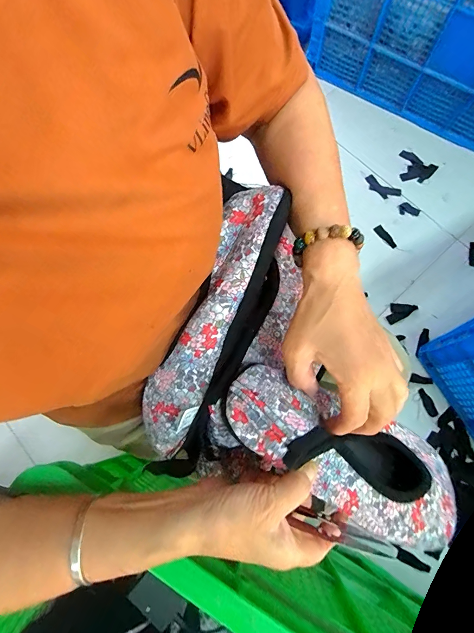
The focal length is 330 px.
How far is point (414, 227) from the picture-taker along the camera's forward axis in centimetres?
94.6

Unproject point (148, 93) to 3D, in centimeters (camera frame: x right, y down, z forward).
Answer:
(-4.5, -11.2, 16.7)

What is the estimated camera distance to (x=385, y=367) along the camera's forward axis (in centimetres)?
24.2

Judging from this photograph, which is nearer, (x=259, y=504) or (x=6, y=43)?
(x=6, y=43)

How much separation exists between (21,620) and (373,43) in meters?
1.45

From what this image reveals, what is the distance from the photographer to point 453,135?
3.226 ft

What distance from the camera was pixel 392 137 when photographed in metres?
0.99

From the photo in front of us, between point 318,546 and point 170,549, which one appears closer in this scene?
point 170,549

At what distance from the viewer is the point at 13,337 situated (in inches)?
7.39

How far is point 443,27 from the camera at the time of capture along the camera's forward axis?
0.80 m

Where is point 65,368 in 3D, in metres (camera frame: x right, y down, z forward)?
(-0.112, 0.034, 0.218)

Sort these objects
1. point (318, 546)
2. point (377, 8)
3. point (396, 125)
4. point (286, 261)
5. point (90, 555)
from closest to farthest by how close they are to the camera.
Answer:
point (90, 555) < point (318, 546) < point (286, 261) < point (377, 8) < point (396, 125)

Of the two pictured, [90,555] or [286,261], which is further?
[286,261]

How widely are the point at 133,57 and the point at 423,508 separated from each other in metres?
0.38

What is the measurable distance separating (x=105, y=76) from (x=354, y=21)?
1082 millimetres

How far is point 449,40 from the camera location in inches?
32.02

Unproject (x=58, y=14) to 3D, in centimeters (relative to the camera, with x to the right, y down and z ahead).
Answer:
(-7.2, -12.1, 13.4)

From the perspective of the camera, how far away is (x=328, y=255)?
0.25 meters

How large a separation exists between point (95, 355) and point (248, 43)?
0.789 feet

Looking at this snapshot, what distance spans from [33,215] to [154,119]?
0.08 m

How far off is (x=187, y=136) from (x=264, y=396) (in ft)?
0.59

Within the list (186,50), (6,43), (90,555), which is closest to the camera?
(6,43)

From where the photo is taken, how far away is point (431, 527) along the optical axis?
0.30 meters
